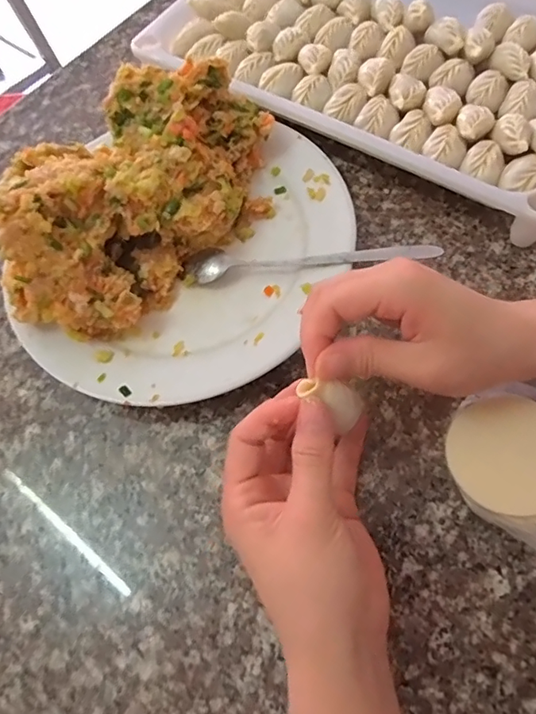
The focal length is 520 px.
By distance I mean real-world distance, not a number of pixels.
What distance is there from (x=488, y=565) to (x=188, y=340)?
8.98 inches

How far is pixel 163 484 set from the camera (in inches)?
13.33

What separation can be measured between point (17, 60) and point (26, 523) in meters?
1.752

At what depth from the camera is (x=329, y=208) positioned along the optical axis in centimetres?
37.3

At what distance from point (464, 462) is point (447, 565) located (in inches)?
2.49

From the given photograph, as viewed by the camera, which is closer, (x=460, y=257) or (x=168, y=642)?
(x=168, y=642)

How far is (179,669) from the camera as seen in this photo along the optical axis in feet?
0.987

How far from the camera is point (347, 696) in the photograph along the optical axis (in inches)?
8.87

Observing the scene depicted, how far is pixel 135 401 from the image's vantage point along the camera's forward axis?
13.23 inches

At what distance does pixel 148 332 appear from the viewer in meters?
0.365

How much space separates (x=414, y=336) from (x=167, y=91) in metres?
0.248

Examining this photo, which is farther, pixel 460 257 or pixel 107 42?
pixel 107 42

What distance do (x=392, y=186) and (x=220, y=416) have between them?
0.225m

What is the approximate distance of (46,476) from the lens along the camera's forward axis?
35.1 centimetres

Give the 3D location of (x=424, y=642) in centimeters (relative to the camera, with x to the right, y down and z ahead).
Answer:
(8.4, 15.1, 28.5)

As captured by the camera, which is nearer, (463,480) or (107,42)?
(463,480)

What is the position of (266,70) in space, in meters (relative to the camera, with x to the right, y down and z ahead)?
(-0.001, -0.236, 0.407)

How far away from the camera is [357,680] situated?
229mm

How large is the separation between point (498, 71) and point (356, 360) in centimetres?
30.0

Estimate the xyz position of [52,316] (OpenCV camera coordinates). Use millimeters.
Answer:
(-133, -27, 336)

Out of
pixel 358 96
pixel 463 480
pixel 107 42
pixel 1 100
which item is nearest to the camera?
pixel 463 480

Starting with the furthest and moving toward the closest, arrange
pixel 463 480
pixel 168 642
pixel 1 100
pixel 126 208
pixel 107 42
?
pixel 1 100 → pixel 107 42 → pixel 126 208 → pixel 168 642 → pixel 463 480

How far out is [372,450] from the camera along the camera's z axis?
0.326 meters
